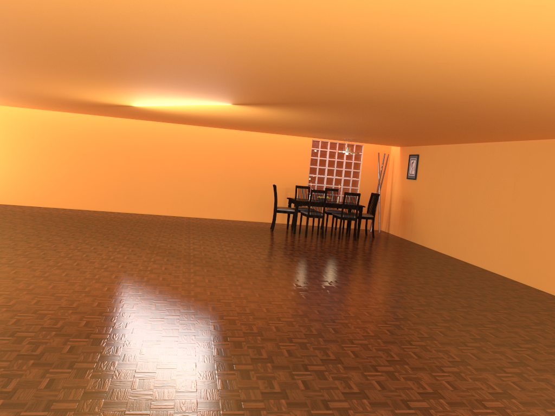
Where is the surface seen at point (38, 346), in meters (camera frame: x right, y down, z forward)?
(-1.34, 0.78, 2.70)

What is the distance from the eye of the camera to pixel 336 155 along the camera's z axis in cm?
965

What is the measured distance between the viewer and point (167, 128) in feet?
29.5

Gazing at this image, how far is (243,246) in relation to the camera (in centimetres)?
656

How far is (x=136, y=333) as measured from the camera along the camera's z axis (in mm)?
3025

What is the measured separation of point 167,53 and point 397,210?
7240 mm

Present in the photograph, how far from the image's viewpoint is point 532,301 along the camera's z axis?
15.9 ft

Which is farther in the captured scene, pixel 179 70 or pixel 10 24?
pixel 179 70

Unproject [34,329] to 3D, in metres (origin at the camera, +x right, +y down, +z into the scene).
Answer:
(-1.49, 0.74, 2.95)

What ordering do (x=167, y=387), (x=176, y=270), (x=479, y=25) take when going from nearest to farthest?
(x=479, y=25) → (x=167, y=387) → (x=176, y=270)

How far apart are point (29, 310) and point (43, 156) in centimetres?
616

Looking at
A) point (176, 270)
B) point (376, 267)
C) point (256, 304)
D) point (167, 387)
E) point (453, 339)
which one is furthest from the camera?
point (376, 267)

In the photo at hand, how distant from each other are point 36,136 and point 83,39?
6827 millimetres

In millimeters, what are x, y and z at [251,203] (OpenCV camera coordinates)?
(-515, -90, 9415)

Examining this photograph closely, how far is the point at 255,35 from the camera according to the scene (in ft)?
7.23

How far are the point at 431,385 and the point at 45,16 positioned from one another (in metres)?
2.71

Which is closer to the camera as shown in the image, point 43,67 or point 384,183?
point 43,67

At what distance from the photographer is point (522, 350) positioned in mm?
3369

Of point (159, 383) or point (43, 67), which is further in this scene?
point (43, 67)

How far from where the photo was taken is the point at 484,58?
2.23 m

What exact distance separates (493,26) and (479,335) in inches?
101

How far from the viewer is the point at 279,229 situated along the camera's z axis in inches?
340

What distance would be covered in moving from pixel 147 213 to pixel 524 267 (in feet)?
20.9
